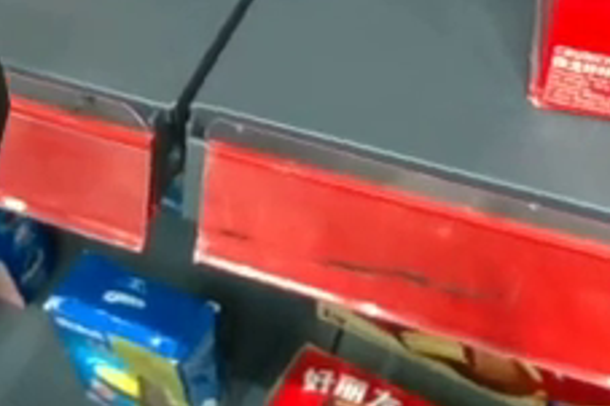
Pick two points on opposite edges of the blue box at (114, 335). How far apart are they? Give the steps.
Real span ≈ 12.9 cm
Endpoints: (47, 307), (220, 381)
Span in the image = √((220 - 47)² + (381 - 307)²) = 188 px
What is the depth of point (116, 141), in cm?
28.2
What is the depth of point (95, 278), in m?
0.562
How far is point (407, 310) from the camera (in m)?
0.265
